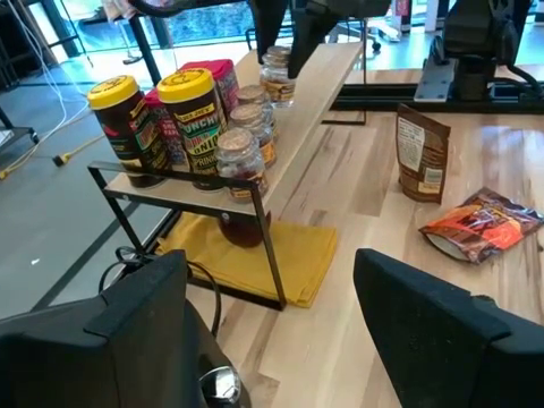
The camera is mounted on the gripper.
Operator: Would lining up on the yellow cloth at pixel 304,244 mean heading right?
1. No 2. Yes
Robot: 2. Yes
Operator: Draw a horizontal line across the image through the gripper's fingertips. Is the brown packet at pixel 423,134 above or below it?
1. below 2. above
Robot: 2. above
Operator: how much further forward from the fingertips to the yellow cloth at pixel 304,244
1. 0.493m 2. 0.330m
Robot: 2. 0.330m
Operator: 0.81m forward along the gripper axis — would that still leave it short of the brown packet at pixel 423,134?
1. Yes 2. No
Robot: 2. No
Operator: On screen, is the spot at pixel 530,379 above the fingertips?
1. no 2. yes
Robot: 1. no
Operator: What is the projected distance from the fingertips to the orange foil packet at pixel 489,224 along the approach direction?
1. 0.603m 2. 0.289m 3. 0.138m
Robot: 2. 0.289m
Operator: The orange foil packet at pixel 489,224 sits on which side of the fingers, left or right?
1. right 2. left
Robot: 1. right
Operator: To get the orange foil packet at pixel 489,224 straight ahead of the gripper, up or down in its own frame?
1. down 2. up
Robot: 1. down
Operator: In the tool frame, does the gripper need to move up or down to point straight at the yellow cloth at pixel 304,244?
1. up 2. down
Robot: 2. down
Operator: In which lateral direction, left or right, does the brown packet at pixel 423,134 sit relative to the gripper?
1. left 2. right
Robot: 2. right
